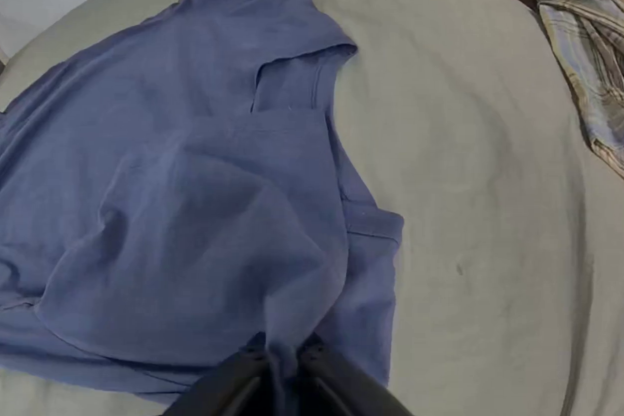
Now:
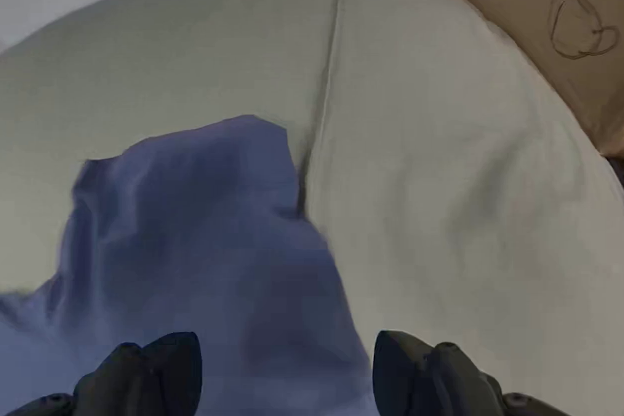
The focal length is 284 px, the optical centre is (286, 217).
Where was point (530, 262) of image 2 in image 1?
[418, 5]
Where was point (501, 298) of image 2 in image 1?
[396, 11]
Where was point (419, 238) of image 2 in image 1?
out of view
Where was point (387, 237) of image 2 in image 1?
out of view
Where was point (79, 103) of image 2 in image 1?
[147, 6]
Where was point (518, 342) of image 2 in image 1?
[414, 23]
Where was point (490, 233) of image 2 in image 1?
out of view
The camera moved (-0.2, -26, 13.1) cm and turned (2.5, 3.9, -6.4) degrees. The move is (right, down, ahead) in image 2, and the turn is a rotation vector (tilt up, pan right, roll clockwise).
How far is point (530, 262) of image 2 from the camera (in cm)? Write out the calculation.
Match in image 1: (418, 5)
Lens distortion: too large to triangulate
Depth: about 14.9 cm
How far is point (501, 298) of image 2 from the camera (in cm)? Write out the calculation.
Match in image 1: (396, 11)
Lens distortion: too large to triangulate
Depth: about 14.0 cm
